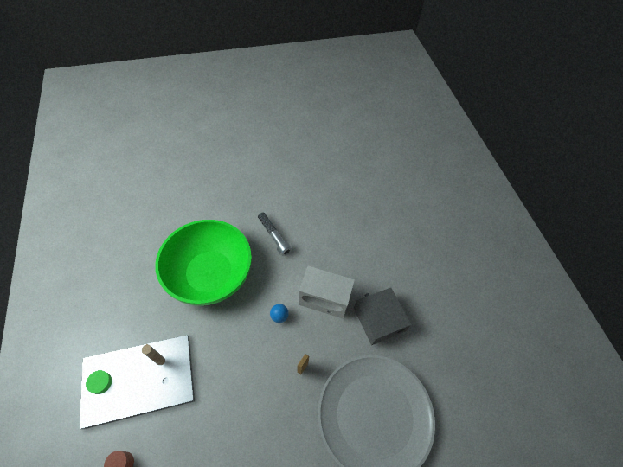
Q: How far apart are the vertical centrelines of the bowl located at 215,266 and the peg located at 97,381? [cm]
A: 23.1
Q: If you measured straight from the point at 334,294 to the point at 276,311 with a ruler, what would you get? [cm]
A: 9.8
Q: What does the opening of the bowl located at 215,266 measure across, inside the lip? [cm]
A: 14.6
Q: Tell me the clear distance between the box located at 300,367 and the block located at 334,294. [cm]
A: 8.6
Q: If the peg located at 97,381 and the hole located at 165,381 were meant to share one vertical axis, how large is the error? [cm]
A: 9.4
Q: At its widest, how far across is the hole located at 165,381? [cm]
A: 1.0
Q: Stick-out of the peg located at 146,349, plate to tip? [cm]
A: 6.9
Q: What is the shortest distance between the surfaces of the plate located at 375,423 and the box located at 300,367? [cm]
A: 3.8
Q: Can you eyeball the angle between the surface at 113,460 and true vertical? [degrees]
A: 90
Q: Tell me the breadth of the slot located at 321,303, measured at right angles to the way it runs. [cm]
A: 3.0
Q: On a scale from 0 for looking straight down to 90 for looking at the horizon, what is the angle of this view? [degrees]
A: 31
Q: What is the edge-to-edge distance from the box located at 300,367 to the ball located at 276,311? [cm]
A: 6.9
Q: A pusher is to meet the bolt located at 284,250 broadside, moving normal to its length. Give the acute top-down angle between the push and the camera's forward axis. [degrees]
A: 57
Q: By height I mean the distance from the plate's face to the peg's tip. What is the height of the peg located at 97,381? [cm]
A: 1.2
